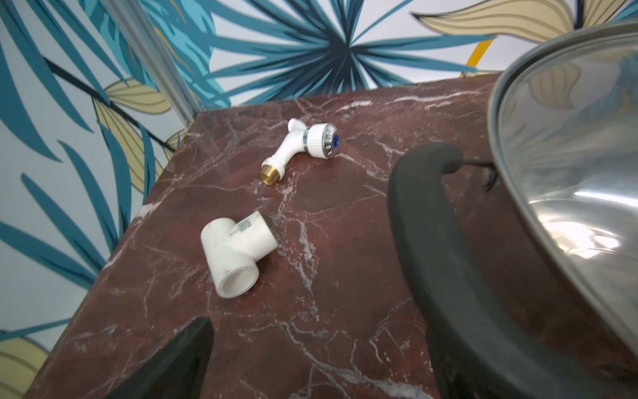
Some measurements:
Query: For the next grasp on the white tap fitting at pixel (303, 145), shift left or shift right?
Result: left
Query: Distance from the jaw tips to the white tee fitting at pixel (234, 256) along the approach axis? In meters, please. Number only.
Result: 0.081
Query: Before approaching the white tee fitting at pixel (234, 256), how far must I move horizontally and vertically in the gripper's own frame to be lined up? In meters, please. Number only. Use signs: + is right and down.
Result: (-0.069, 0.034)
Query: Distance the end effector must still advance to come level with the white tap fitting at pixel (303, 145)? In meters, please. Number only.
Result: 0.211
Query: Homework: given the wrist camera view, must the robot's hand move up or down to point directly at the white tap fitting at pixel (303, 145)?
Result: up
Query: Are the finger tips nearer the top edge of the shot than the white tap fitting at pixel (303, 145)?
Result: no
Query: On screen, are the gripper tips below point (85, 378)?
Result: no
